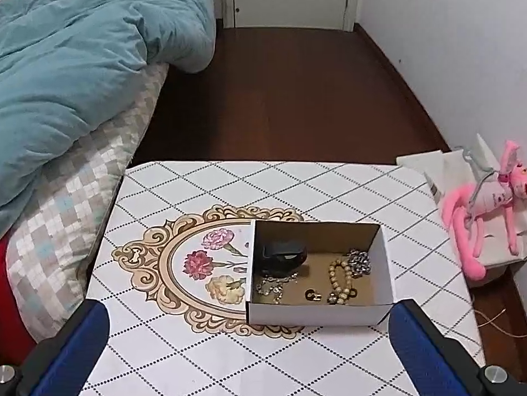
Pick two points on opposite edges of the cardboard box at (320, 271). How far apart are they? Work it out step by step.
True size ≈ 13.8 cm
Edges: (319, 325), (322, 221)
Size in the image = √((322 - 319)² + (325 - 221)²) = 104 px
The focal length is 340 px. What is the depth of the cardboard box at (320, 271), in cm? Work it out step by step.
Distance = focal length · true size / size in the image = 340 · 13.8 / 104 = 45.1 cm
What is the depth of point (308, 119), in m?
1.484
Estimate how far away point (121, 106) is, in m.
0.680
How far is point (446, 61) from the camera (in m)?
1.153
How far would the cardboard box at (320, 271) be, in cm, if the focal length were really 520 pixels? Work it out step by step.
Distance = focal length · true size / size in the image = 520 · 13.8 / 104 = 69.0 cm
